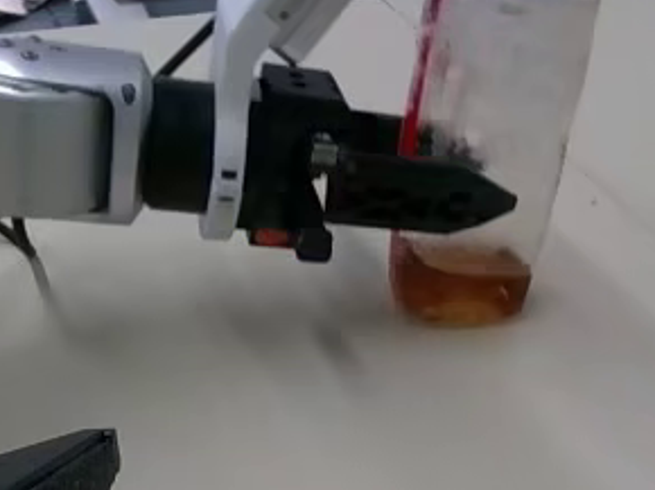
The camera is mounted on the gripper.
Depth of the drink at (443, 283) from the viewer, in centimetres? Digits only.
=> 36.5
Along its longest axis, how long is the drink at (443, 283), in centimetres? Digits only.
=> 5.7
